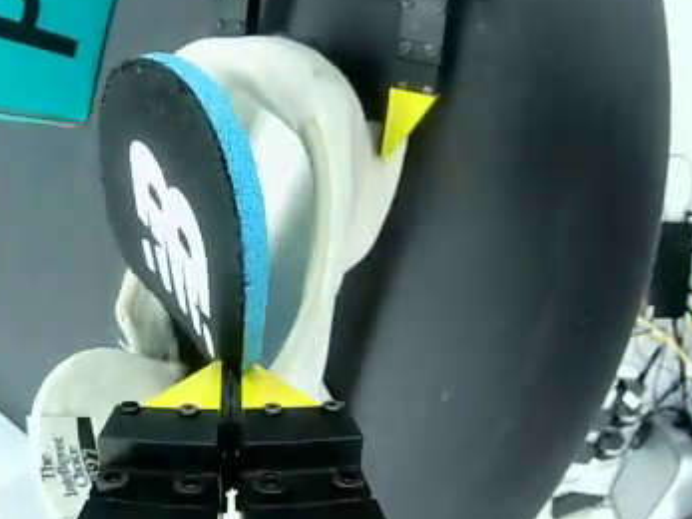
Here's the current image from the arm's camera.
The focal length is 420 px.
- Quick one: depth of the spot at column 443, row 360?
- 0.225 m.
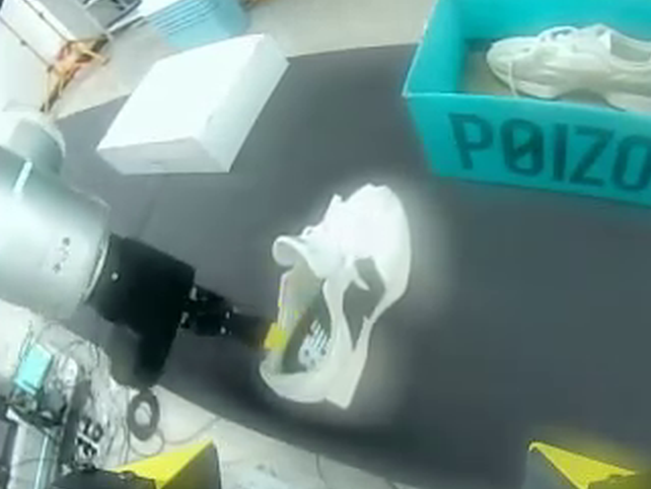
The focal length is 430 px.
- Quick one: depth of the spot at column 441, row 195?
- 0.564 m.
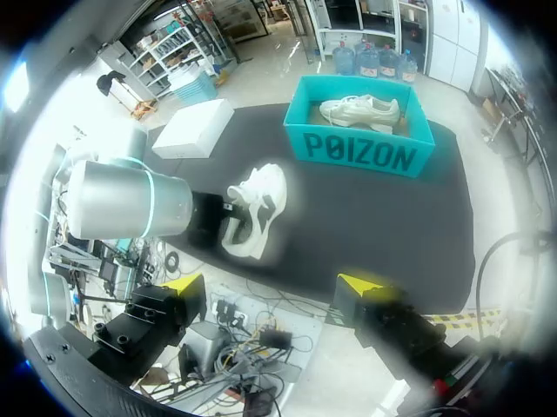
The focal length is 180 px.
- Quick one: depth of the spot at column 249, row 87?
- 2.240 m.
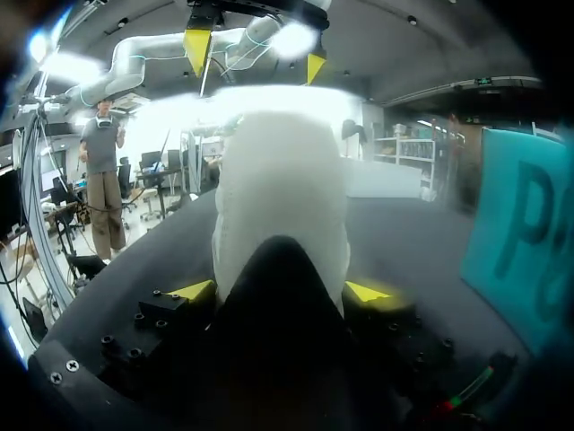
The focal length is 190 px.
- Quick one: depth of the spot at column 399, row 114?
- 3.664 m.
